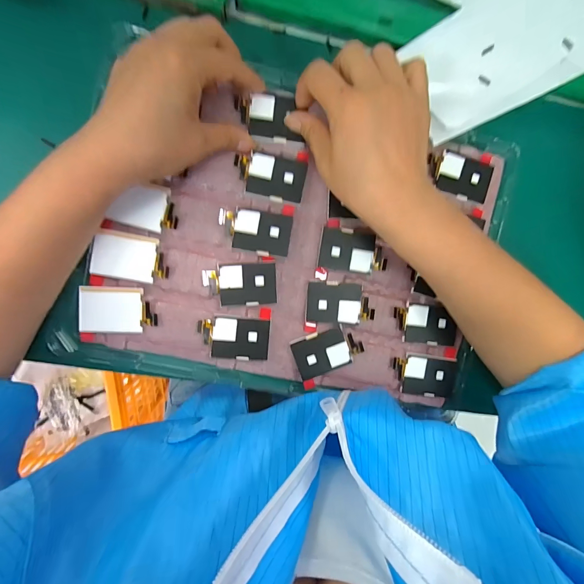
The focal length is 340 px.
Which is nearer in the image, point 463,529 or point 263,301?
point 463,529

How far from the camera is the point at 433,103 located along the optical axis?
0.883 ft

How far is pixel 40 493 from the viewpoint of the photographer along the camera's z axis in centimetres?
16.0

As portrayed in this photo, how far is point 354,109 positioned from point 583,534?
0.862 ft

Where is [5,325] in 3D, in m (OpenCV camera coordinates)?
(-0.176, 0.021, 0.206)

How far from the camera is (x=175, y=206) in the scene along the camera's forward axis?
0.264m

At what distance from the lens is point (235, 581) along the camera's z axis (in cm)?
13.6

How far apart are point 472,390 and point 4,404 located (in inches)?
14.07

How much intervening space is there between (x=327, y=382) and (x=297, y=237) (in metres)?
0.128

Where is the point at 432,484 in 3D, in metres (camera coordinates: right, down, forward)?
(0.075, 0.102, 0.178)

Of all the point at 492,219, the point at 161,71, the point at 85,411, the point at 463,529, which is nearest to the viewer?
the point at 463,529

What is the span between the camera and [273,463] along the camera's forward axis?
213mm

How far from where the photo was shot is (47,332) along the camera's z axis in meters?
0.262

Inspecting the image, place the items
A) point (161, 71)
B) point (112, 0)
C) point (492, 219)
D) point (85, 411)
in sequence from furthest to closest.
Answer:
point (85, 411) > point (492, 219) > point (112, 0) > point (161, 71)

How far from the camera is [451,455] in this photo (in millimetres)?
188

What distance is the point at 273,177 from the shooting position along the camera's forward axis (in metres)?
0.272

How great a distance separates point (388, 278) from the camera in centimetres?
29.5

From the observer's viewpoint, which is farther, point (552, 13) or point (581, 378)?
point (552, 13)

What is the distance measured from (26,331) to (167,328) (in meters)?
0.091

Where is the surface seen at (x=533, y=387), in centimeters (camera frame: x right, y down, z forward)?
(17.3, 6.8, 24.0)

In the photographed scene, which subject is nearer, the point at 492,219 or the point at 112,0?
the point at 112,0

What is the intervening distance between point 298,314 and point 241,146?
0.470 feet

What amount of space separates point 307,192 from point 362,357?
15.0 cm
